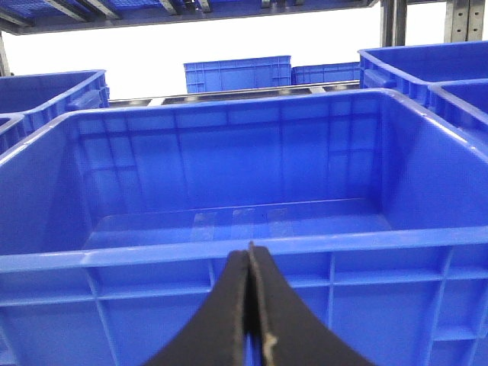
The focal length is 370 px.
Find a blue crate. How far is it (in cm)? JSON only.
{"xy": [264, 72], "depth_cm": 151.6}
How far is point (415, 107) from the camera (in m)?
0.411
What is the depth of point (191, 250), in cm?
20.9
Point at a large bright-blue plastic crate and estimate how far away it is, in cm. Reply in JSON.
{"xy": [127, 205], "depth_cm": 54.9}
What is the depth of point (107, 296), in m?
0.217
